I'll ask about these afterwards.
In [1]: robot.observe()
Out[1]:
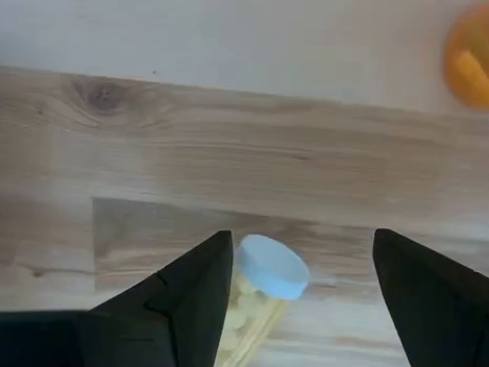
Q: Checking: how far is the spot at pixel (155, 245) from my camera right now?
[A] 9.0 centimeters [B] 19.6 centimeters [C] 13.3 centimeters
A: [C]
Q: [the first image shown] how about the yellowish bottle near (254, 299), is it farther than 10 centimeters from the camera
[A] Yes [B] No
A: [A]
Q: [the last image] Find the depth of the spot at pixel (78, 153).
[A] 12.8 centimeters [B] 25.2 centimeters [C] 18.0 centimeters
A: [A]
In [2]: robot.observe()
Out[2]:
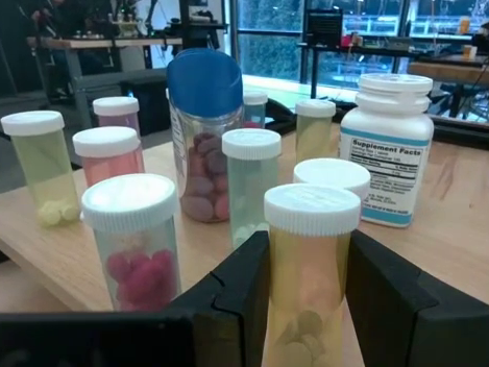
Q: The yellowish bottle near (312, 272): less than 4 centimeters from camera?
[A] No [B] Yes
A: [A]
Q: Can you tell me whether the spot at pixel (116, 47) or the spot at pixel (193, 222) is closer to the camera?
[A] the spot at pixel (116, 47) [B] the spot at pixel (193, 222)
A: [B]
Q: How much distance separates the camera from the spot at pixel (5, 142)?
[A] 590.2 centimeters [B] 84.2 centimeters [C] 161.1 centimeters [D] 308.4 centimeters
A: [D]
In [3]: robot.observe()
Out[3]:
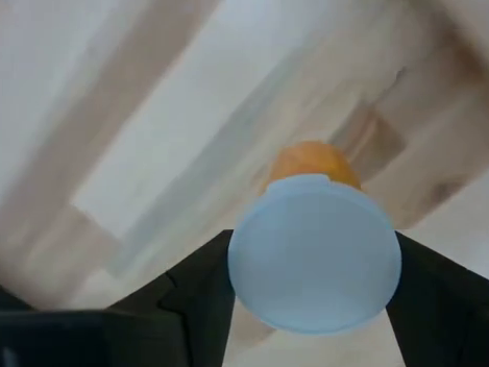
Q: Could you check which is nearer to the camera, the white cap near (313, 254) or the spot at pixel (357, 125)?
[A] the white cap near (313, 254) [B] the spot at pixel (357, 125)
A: [A]
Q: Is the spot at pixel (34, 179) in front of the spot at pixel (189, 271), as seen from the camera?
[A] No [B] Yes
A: [A]
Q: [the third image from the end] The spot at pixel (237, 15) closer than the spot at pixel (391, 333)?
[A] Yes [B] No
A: [A]
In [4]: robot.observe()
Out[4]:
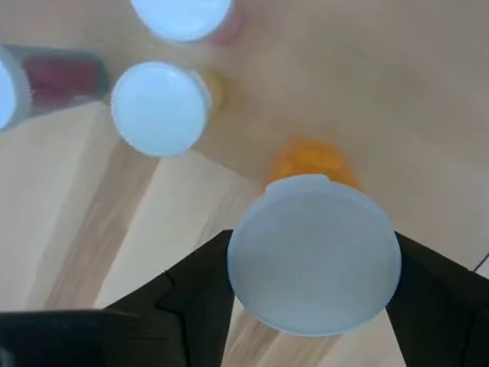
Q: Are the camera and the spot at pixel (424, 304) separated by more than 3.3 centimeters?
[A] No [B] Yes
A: [B]
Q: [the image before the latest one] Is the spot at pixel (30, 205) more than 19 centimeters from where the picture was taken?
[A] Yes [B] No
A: [A]
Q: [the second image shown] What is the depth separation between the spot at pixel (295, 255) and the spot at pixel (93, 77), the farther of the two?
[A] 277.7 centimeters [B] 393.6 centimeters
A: [A]
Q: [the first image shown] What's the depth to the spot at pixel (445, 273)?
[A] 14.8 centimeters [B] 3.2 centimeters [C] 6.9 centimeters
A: [C]
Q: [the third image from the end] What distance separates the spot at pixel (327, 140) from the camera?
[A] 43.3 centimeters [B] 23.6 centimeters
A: [B]
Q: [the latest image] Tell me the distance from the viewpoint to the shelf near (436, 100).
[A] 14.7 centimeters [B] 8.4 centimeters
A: [A]
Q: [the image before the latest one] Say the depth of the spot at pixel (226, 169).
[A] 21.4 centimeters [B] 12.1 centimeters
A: [A]
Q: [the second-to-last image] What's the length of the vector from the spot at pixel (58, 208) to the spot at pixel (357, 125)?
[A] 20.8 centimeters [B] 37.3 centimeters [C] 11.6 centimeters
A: [A]
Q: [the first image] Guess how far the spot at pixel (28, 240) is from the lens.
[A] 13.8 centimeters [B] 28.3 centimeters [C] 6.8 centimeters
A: [A]
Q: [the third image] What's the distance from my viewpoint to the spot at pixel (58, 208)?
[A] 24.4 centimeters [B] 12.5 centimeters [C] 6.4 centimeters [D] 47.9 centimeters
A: [A]
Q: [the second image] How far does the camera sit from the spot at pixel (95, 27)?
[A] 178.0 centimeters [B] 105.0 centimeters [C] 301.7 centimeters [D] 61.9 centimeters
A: [C]
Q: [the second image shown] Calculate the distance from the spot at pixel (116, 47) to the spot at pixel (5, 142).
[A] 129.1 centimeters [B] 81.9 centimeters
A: [A]
